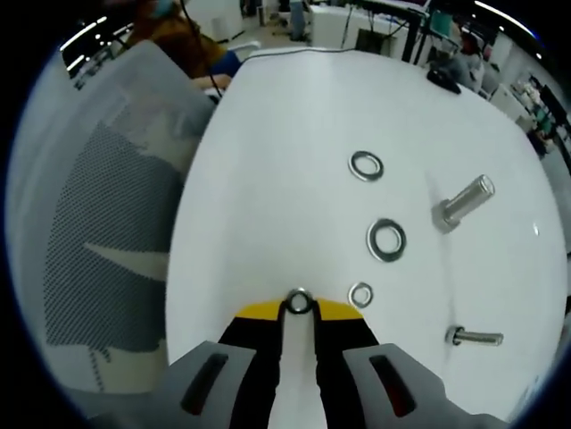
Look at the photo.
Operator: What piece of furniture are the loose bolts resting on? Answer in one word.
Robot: Table
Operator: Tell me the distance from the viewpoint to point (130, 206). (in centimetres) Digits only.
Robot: 13.3
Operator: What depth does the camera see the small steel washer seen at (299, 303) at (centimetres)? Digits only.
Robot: 12.3
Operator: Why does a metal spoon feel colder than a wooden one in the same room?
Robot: Metal conducts heat away from your hand faster than wood does, so it feels colder even at the same temperature.
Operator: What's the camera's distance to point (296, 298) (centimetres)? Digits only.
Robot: 12.4
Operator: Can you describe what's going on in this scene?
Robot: A gripper with yellow tips is pinching a small metal ring over a white table. Other metal rings and two bolts lie on the table, with a translucent container to the left. People and equipment can be seen in the room behind.
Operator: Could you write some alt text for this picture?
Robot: A gripper with yellow fingertips holds a small metal ring above a white table scattered with washers and bolts.
